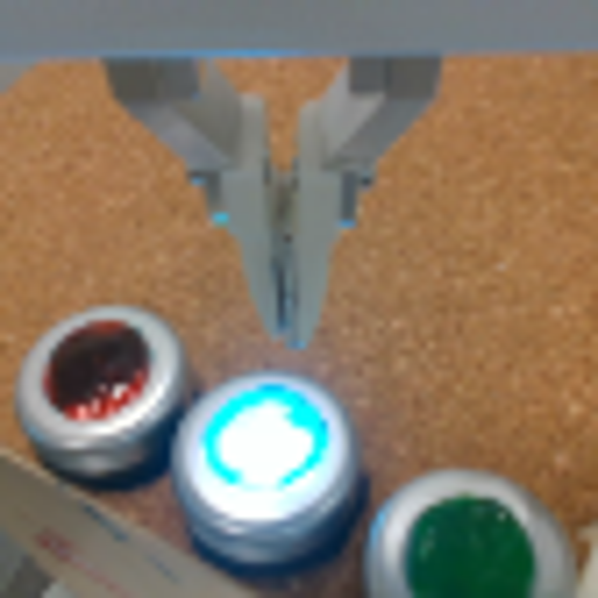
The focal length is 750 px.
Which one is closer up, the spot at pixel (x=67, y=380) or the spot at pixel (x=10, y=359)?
Pretty sure it's the spot at pixel (x=67, y=380).

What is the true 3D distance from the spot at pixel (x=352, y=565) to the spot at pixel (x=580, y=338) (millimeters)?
138 mm or so.

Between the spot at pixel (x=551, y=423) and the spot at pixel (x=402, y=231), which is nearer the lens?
That would be the spot at pixel (x=551, y=423).

